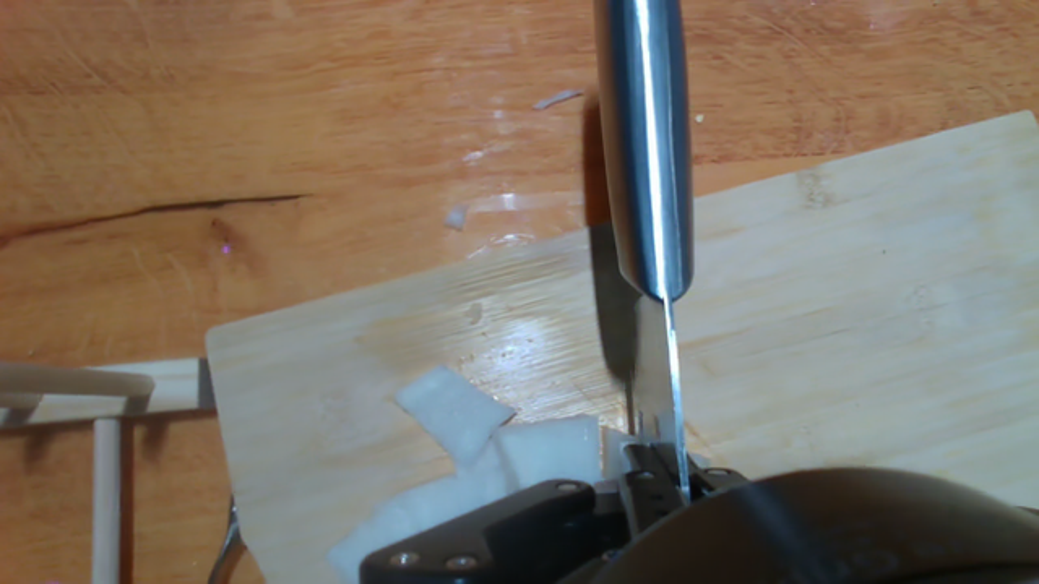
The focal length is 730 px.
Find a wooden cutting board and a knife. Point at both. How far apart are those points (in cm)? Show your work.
Wooden cutting board: pixel (861, 305), depth ≈ 27.9 cm
Knife: pixel (643, 94), depth ≈ 17.5 cm
Offset in the image plane ≈ 11.1 cm
Depth offset = 27.9 - 17.5 = 10.4 cm
Total distance = sqrt(offset in the image plane^2 + depth offset^2) = sqrt(11.1^2 + 10.4^2) = 15.2 cm
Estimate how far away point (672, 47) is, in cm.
17.6
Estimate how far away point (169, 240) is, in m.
0.304
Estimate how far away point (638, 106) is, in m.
0.175
